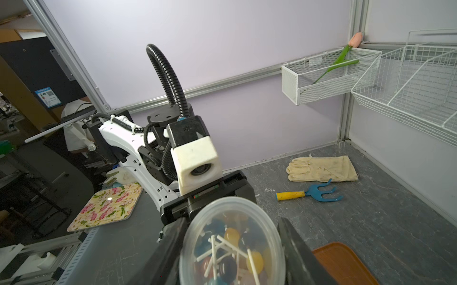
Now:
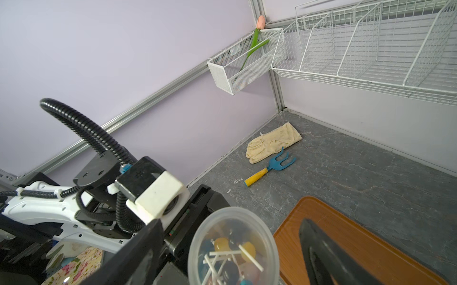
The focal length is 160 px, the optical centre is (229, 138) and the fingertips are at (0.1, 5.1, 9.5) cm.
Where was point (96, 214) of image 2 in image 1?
[155, 151]
